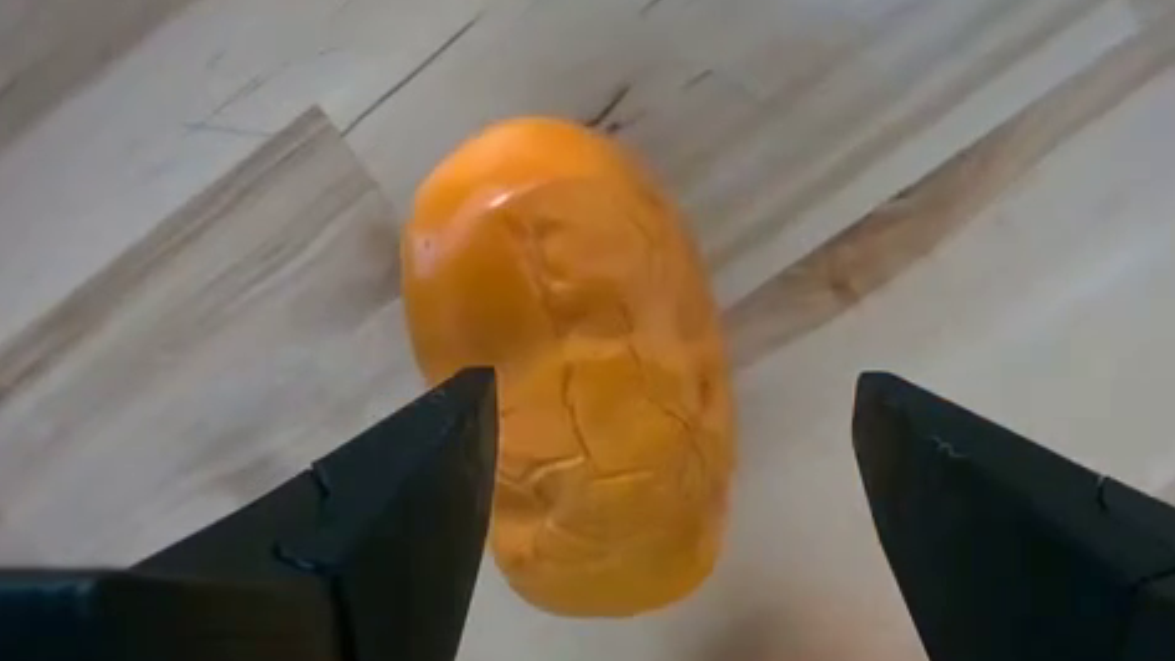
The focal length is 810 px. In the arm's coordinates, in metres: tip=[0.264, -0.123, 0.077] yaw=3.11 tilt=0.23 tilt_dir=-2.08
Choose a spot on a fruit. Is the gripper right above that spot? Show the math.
Fruit: at (552, 269)
Going straight down, the gripper lands at: (649, 377)
Error right in the picture ≈ -0.016 m
Error up in the picture ≈ 0.018 m
Picture right, in the arm's axes = (cos(yaw), sin(yaw)) = (cos(3.11), sin(3.11)) = (-1.000, 0.032)
Picture up, in the arm's axes = (-sin(yaw), cos(yaw)) = (-0.032, -1.000)
Move = error right * picture right + error up * picture up = -0.016 * (-1.000, 0.032) + 0.018 * (-0.032, -1.000) = (0.015, -0.019) m
New position = tip + move = (0.264, -0.123) + (0.015, -0.019) = (0.279, -0.142) m
Distance to move = sqrt(0.015^2 + (-0.019)^2) = 0.024 m
Lined up (within 0.02 m)? 0.024 >= 0.02, so no
